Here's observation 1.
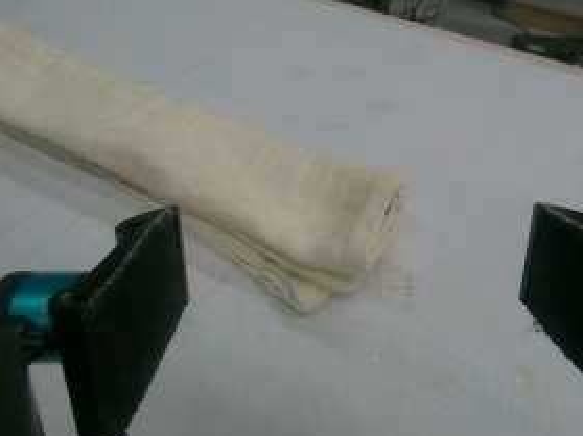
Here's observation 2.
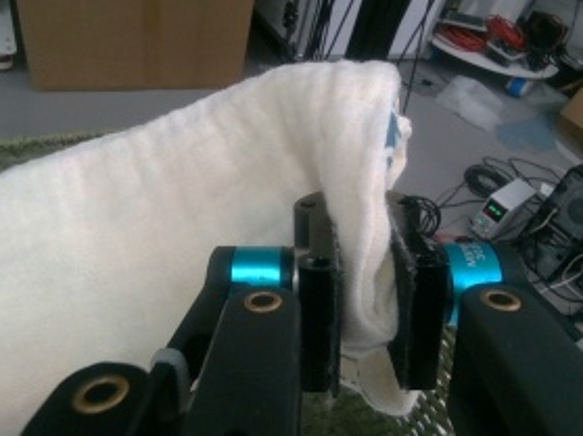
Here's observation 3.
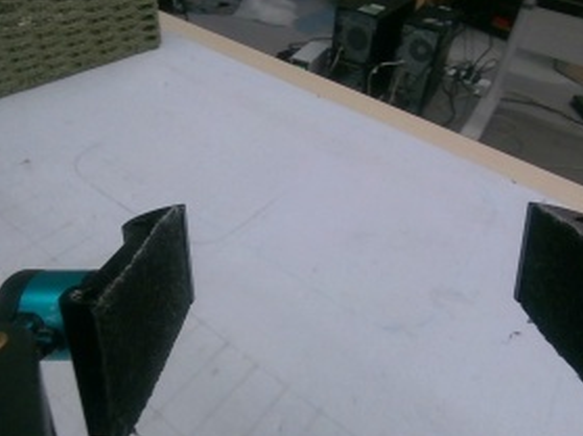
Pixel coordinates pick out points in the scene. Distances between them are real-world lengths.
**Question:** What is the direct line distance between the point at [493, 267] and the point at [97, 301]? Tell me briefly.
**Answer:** Roughly 28.3 cm.

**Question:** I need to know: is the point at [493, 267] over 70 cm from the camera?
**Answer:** no

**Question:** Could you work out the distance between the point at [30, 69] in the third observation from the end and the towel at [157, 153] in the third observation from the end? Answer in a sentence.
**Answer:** The distance is about 14.5 cm.

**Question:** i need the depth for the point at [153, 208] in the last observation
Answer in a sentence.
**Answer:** It's about 31.2 cm away.

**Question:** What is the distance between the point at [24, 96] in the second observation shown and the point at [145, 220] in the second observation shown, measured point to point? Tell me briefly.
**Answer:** About 168.6 cm.

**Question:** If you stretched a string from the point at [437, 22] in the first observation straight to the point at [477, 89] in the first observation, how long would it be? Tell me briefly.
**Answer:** 171.5 cm or so.

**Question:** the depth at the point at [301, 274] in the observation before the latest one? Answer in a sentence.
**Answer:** The camera is 8.0 cm from the point at [301, 274] in the observation before the latest one.

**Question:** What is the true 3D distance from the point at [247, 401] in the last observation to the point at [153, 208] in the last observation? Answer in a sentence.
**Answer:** It's about 15.2 cm.

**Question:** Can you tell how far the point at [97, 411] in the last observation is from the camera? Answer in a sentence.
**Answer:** Its depth is about 6.8 cm.

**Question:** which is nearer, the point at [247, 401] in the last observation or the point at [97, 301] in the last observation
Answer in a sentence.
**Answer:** That would be the point at [97, 301] in the last observation.

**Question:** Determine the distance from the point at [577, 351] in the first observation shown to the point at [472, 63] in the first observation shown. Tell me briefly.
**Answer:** Close to 34.3 cm.

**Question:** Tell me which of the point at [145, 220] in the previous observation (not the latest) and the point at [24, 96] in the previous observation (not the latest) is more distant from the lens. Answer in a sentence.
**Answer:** The point at [24, 96] in the previous observation (not the latest) is the farther one.

